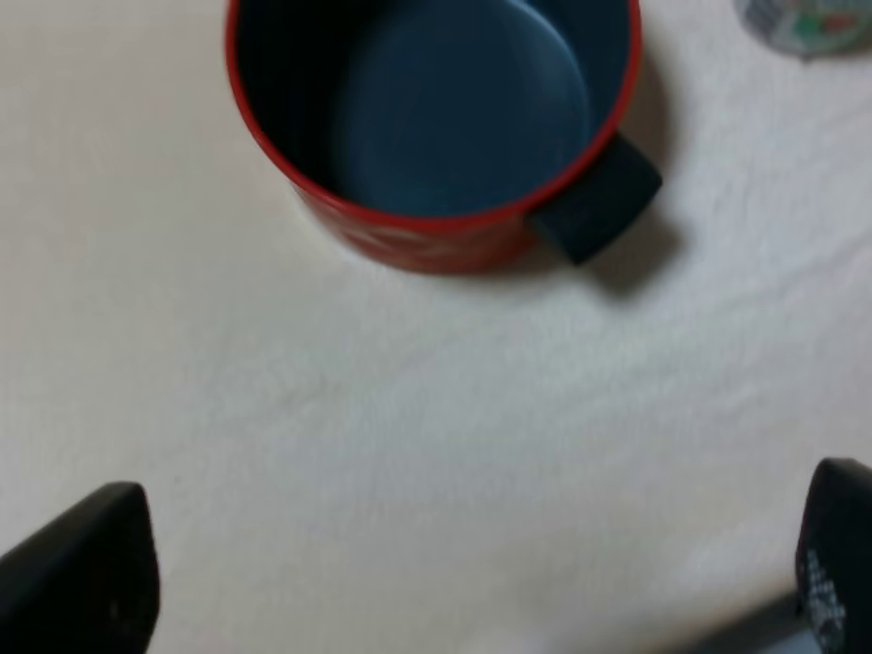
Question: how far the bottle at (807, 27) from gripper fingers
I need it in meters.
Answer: 0.296 meters

